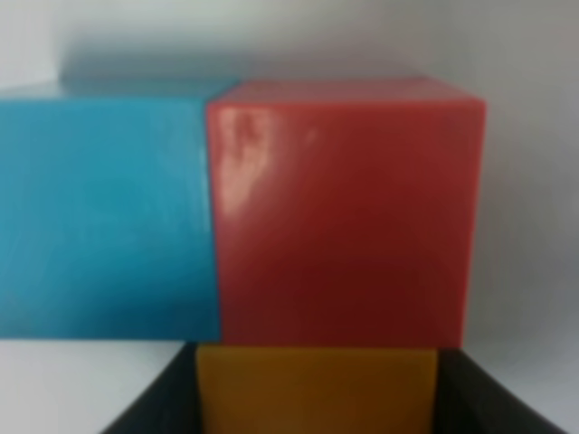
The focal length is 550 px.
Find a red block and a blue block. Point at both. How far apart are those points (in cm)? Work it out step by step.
Red block: at (344, 212), depth ≈ 8.7 cm
Blue block: at (104, 218), depth ≈ 9.1 cm
Gap in the image plane ≈ 3.9 cm
Depth gap = 9.1 − 8.7 = 0.4 cm
Straight-line distance = √(gap in the image plane² + depth gap²) = √(3.9² + 0.4²) = 3.9 cm
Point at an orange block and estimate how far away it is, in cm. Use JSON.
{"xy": [317, 390], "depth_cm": 9.8}
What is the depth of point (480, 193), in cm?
12.3
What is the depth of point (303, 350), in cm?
9.6
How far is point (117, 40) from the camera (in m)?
0.119
